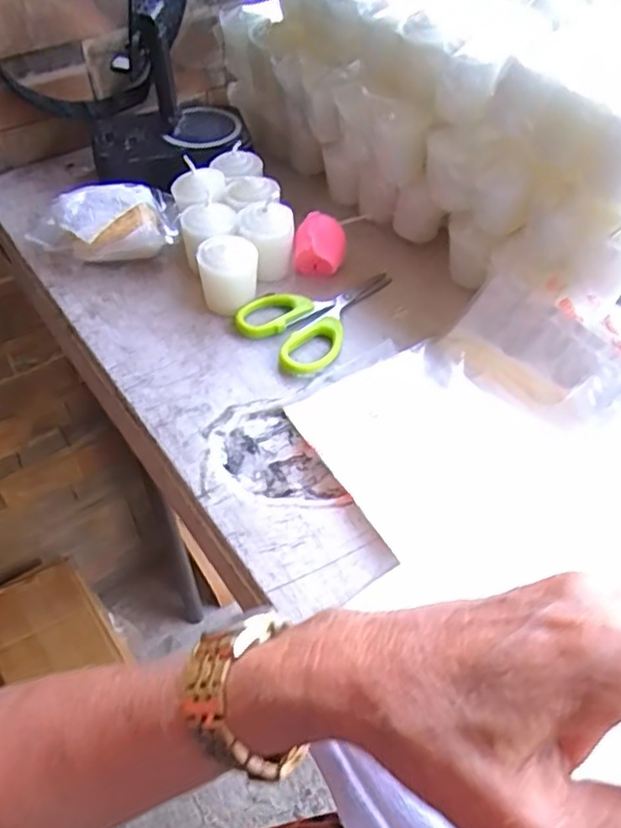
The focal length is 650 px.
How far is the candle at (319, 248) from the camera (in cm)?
44.8
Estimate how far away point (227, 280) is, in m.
0.405
